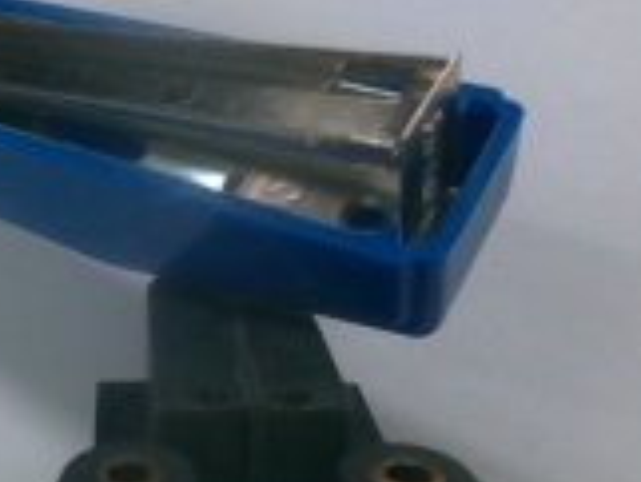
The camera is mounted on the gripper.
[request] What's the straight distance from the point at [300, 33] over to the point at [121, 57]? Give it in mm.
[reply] 91 mm
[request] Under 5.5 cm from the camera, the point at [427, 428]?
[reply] no
